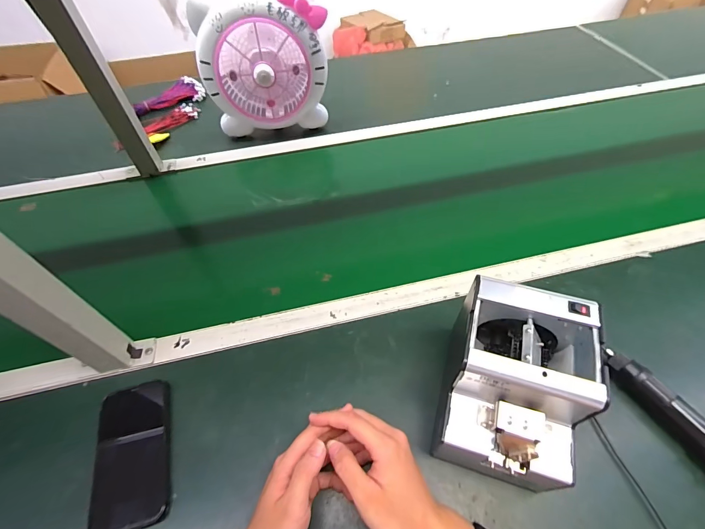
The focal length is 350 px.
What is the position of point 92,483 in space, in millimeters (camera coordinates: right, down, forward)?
(-301, 255, 405)

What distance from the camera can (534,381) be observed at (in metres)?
0.32

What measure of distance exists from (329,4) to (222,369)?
2364 mm

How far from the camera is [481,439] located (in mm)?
352

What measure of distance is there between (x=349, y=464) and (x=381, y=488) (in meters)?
0.04

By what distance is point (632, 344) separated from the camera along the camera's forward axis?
497 mm

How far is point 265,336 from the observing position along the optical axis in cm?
51.5

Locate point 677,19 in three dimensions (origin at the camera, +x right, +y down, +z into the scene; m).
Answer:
(1.108, -0.834, 1.210)

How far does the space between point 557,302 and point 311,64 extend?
2.113 ft

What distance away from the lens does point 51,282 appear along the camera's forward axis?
0.38 meters

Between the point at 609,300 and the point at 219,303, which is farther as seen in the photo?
the point at 219,303

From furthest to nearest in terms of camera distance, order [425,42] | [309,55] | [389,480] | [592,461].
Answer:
[425,42] → [309,55] → [592,461] → [389,480]

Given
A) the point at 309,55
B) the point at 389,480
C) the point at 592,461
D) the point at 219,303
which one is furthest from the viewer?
the point at 219,303

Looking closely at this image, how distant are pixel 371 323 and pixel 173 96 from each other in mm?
825

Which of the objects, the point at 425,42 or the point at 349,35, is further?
the point at 425,42

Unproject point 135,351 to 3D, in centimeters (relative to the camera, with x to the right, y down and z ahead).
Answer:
(-31.1, 12.5, 50.6)

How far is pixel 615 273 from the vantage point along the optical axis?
55.1cm

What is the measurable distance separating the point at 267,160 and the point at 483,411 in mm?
765

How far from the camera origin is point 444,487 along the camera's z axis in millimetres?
391

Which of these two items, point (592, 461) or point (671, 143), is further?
point (671, 143)

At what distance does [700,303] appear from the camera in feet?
1.74

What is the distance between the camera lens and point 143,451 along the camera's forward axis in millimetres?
421

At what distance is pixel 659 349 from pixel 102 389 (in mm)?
776
